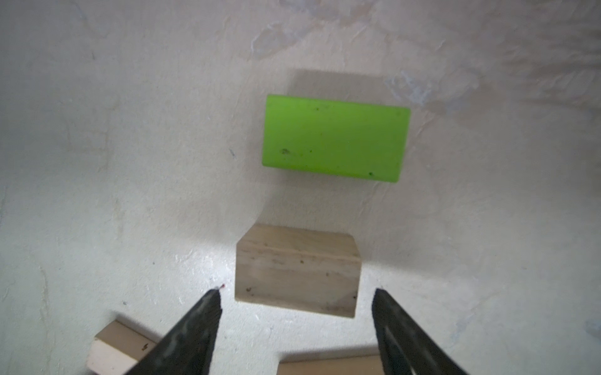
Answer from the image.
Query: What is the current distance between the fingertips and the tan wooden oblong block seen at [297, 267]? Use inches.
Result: Looks like 0.6 inches.
